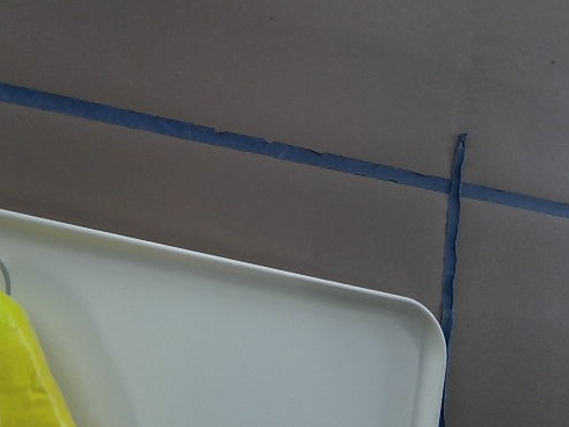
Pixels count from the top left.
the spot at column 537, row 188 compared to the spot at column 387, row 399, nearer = The spot at column 387, row 399
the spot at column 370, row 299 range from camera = 33.0 cm
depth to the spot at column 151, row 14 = 30.6 cm
